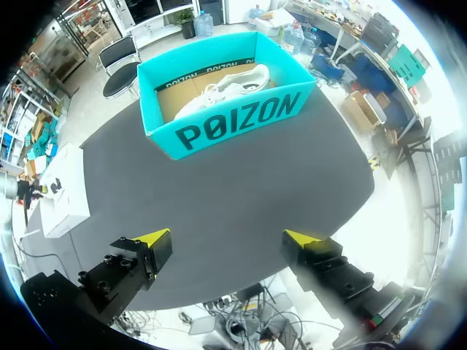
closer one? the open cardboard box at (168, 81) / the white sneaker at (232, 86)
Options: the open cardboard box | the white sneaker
the white sneaker

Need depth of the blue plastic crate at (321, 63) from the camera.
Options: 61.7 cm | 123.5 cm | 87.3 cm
123.5 cm

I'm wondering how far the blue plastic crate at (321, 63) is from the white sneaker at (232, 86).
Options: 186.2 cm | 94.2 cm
186.2 cm

